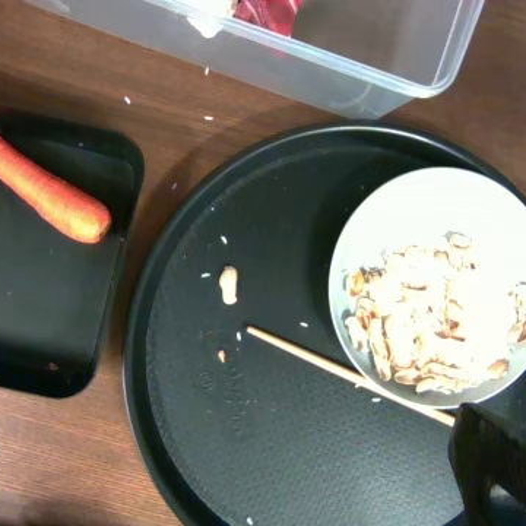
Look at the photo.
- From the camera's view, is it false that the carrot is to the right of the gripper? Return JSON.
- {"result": "yes"}
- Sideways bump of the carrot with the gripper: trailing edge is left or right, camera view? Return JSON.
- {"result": "right"}
